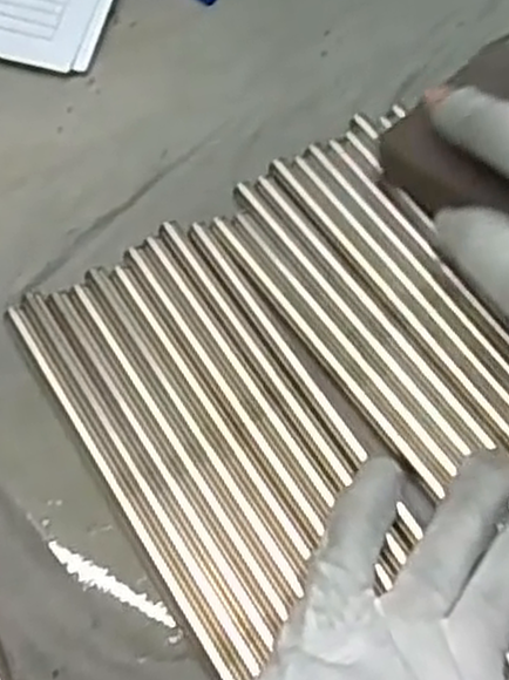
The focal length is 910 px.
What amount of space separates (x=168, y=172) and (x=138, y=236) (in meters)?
0.031

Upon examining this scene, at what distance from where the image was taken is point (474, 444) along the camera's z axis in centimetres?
30.6

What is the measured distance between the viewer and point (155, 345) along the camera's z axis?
324mm

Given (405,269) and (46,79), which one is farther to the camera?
(46,79)

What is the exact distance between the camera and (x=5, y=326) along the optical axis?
328 millimetres

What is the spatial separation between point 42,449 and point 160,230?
91 millimetres

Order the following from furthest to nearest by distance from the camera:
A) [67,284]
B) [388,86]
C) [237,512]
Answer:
[388,86] > [67,284] > [237,512]

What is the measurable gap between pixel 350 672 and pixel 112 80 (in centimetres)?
25.0

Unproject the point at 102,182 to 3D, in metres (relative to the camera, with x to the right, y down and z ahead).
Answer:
(-0.059, -0.061, 0.355)

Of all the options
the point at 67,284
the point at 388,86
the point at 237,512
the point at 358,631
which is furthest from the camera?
the point at 388,86

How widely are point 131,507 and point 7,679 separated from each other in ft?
0.200

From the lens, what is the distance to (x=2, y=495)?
12.01 inches

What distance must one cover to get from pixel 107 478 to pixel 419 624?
110mm

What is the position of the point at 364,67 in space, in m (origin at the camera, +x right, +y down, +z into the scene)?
(0.046, -0.115, 0.377)

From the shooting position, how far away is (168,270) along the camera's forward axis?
1.107ft

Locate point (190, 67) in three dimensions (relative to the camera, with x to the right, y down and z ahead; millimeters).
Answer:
(-27, -114, 378)

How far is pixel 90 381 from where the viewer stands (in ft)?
1.047

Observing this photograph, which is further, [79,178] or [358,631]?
[79,178]

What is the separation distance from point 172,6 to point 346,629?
10.62 inches

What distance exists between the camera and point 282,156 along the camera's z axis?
357 millimetres

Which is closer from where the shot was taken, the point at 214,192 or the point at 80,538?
the point at 80,538

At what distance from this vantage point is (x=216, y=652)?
281 mm

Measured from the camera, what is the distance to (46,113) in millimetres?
370
